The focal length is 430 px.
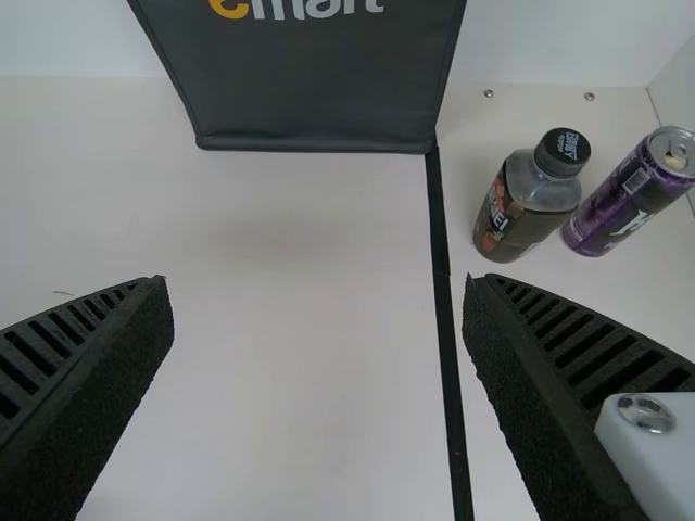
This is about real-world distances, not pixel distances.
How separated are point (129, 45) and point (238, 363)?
1.443 ft

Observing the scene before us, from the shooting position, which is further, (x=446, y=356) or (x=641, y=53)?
(x=641, y=53)

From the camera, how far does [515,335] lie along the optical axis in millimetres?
87

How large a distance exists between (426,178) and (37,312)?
0.463 meters

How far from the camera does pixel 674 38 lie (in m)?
0.542

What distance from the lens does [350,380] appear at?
425mm

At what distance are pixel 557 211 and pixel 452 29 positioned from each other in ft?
0.642

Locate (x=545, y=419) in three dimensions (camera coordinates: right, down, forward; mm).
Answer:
(33, 27, 71)

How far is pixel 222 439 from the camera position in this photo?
15.69 inches

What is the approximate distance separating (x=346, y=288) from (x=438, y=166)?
0.202 meters

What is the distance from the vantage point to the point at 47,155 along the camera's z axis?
535mm

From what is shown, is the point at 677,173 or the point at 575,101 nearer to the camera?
the point at 677,173

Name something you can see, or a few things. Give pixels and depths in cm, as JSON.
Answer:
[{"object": "black strip", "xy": [444, 262], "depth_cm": 48.3}, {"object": "bottle", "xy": [527, 200], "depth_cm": 37.5}, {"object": "purple can", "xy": [635, 194], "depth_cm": 38.6}]

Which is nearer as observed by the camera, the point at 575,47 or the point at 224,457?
the point at 224,457

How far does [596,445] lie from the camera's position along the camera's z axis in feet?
0.205

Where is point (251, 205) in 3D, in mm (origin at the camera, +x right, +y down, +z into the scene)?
(-116, -65, 509)

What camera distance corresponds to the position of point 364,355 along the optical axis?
436 millimetres

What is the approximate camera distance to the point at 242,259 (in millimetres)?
479
